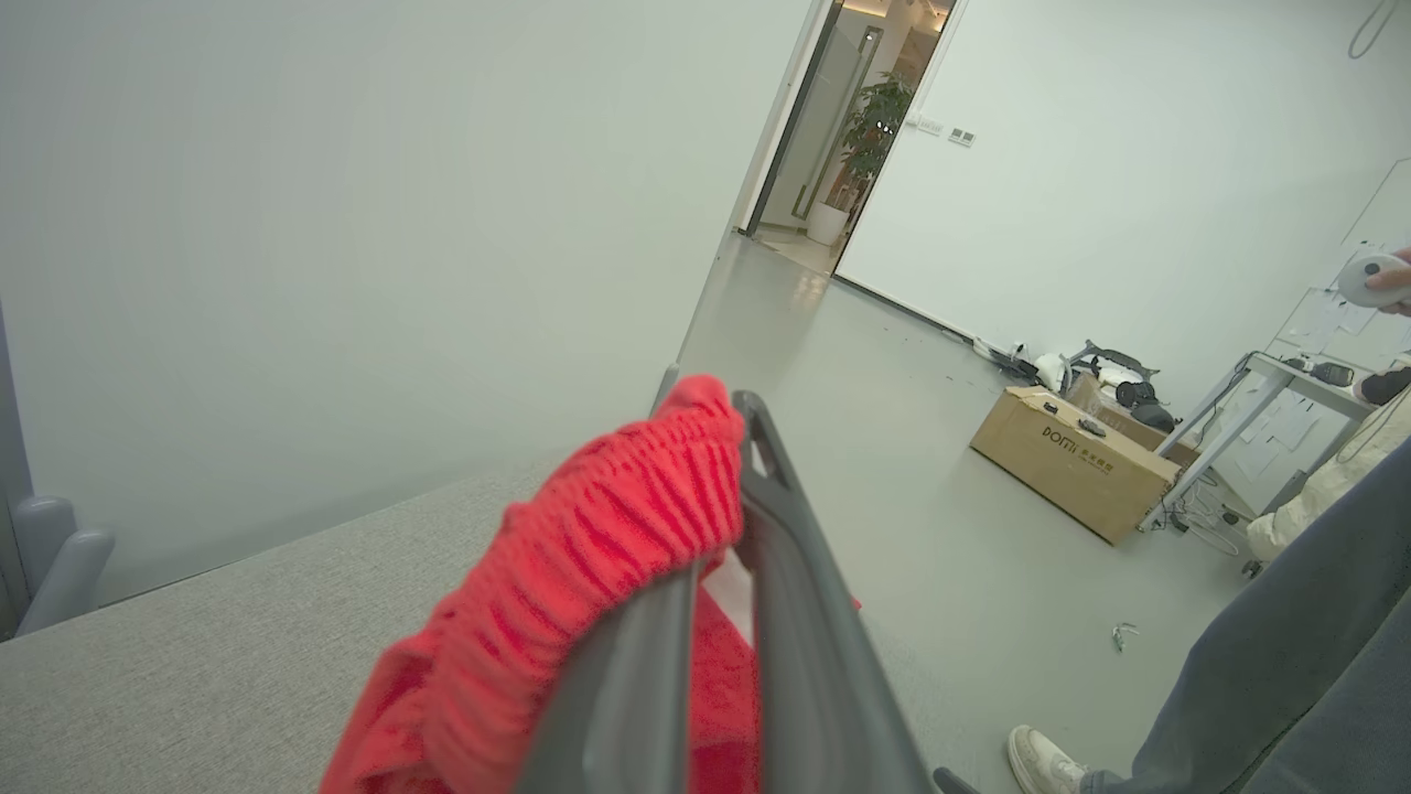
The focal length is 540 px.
The width across the cardboard box works out to 0.32 metres.
The distance between the camera and the cardboard box comes out to 1.81 metres.
